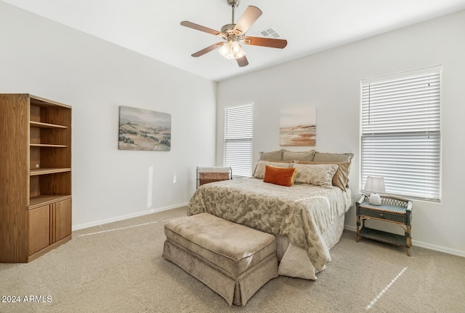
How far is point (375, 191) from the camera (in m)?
2.84
